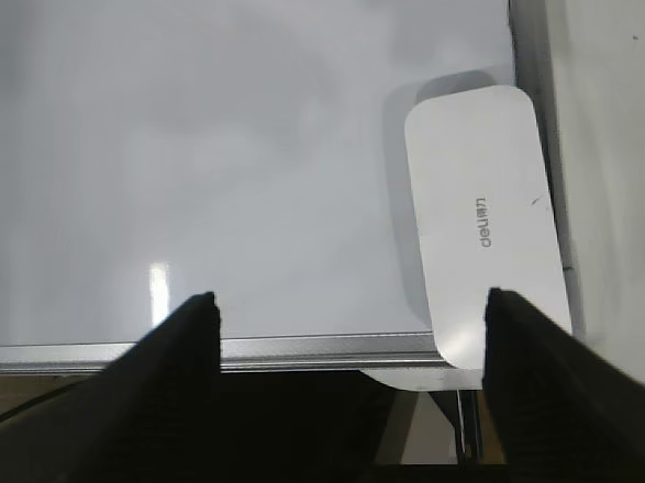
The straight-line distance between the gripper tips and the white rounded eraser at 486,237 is 13.9 centimeters.
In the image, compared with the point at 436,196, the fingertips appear lower.
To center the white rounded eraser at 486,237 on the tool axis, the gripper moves 6.5 centimeters right and 3.8 centimeters down.
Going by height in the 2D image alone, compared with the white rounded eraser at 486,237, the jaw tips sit lower.
